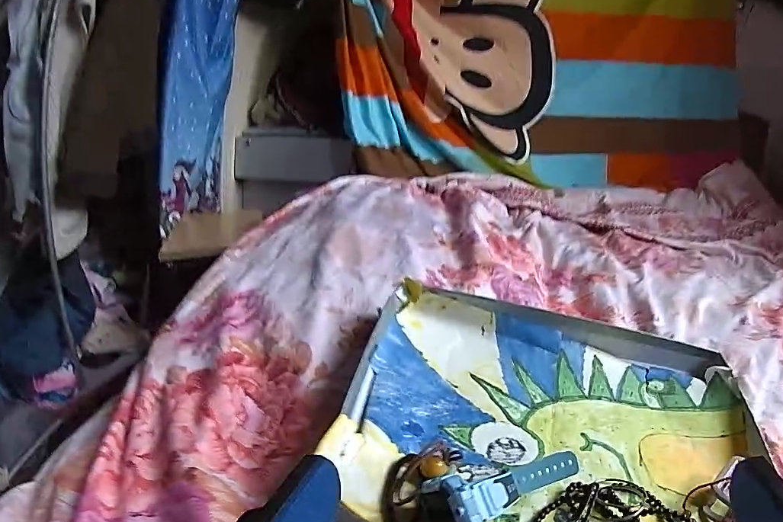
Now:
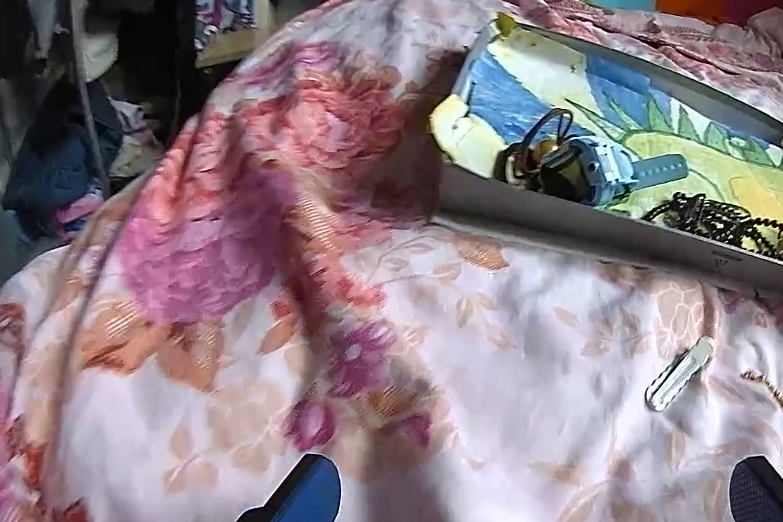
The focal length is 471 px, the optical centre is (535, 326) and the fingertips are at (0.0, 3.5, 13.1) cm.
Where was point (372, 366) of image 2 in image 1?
out of view
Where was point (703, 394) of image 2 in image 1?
out of view
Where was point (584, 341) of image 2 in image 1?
out of view
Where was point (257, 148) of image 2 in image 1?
[180, 447]
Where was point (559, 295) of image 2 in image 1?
out of view
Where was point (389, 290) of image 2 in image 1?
out of view
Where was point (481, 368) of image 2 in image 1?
out of view
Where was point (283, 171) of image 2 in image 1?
[201, 485]
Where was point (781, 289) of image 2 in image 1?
out of view
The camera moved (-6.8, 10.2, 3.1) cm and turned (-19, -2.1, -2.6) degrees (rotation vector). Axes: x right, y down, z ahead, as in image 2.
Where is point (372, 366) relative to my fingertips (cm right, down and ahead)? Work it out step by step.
In image 1: out of view, so can't triangulate
Depth ≈ 16.8 cm
Right of the camera ≈ -6.1 cm
Down from the camera ≈ 1.5 cm
From the fingertips = (right, down, depth) − fingertips = (-6.1, 1.5, 16.8) − (0.0, 3.5, 13.1) = (-6.1, -2.0, 3.7) cm
Between the fingers? no
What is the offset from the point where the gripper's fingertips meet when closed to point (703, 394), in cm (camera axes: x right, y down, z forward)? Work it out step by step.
In image 1: out of view, so can't triangulate
Depth ≈ 23.2 cm
Right of the camera ≈ 8.7 cm
Down from the camera ≈ 3.5 cm
From the fingertips = (right, down, depth) − fingertips = (8.7, 3.5, 23.2) − (0.0, 3.5, 13.1) = (8.7, 0.0, 10.1) cm
Between the fingers? no
